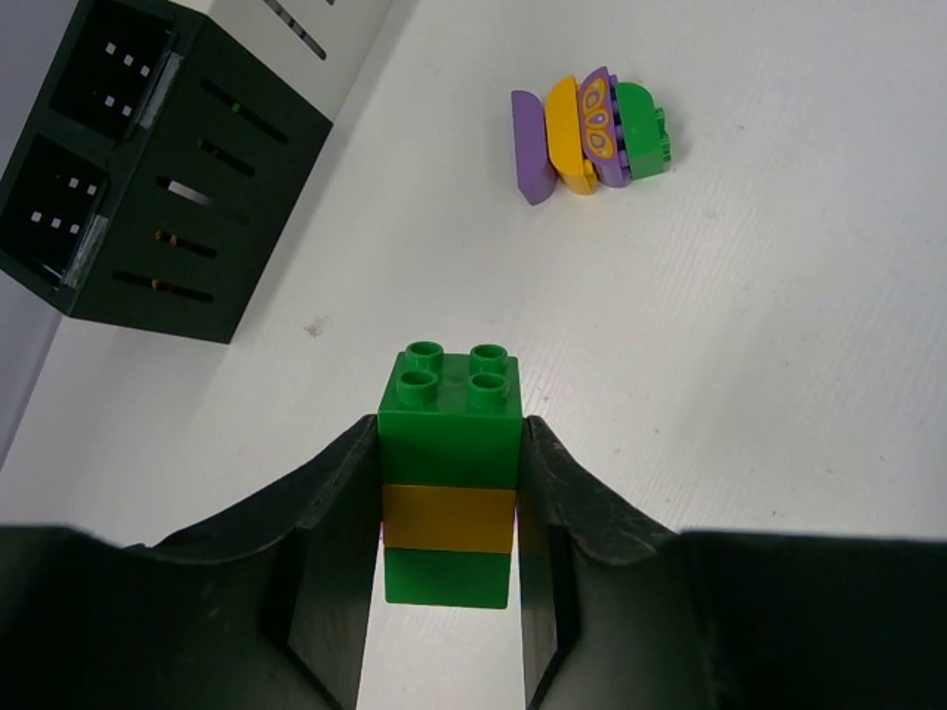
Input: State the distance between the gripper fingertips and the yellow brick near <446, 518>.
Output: Straight-line range from the fingertips to the yellow brick near <446, 518>: 0.9in.
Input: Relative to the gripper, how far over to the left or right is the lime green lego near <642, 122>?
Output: Taken left-right from the claw, the lime green lego near <642, 122> is located 4.0in to the right.
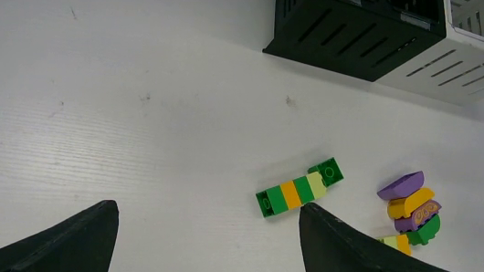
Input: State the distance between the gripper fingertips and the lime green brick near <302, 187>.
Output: Straight-line range from the fingertips to the lime green brick near <302, 187>: 11.8in.
